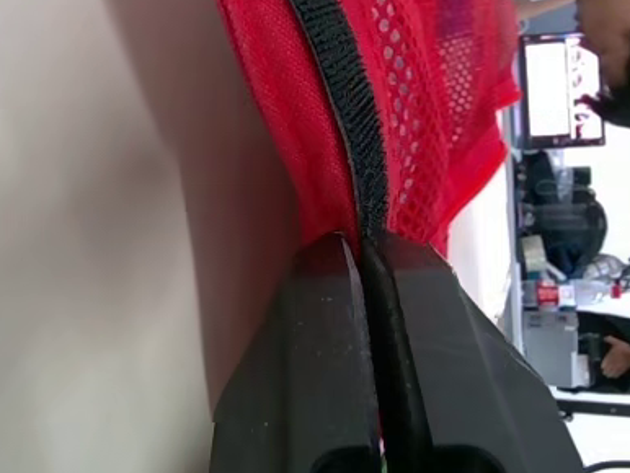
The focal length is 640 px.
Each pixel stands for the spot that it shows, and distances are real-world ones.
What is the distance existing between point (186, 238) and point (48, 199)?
25mm

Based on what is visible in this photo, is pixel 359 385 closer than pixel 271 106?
Yes

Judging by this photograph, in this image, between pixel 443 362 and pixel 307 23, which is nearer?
pixel 443 362

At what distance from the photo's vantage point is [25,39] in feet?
0.259

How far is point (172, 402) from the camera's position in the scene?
100mm

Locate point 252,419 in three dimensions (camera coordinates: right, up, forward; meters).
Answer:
(-0.006, -0.018, 0.063)

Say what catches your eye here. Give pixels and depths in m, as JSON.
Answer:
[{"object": "black strip", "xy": [312, 10], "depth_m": 0.093}]

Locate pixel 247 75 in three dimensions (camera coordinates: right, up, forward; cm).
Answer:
(-1.0, 2.3, 9.1)

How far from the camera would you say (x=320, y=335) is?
0.068 metres

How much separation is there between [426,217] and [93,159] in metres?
0.077

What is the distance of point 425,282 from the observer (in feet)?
0.246

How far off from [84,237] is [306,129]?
0.034 metres

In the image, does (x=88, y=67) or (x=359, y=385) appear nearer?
(x=359, y=385)

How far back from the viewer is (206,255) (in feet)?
0.346

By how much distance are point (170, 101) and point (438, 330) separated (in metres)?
0.055

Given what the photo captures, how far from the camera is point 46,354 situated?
8.0 centimetres

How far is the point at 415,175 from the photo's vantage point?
13.6 centimetres

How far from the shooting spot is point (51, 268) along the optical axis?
0.265 ft
